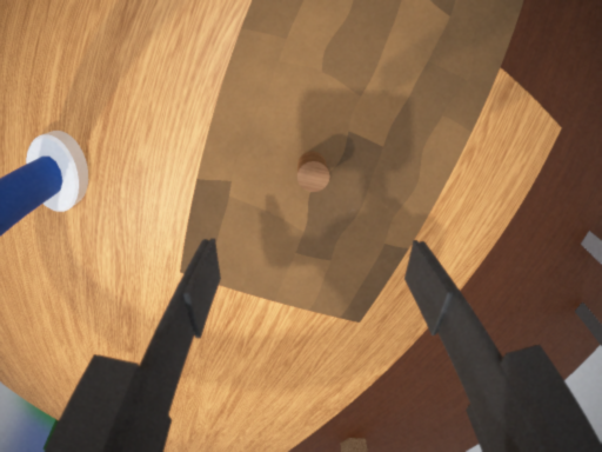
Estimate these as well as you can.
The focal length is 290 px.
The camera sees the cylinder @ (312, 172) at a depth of 22 centimeters.
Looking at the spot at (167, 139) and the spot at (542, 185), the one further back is the spot at (542, 185).
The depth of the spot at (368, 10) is 19 centimeters.
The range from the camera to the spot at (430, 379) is 196 centimeters.
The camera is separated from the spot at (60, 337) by 40 centimeters.
